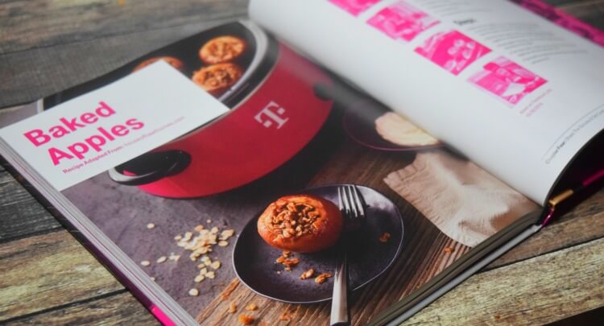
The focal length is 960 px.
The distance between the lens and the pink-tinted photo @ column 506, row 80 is 62 centimeters.
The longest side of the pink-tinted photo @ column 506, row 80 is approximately 5 centimeters.
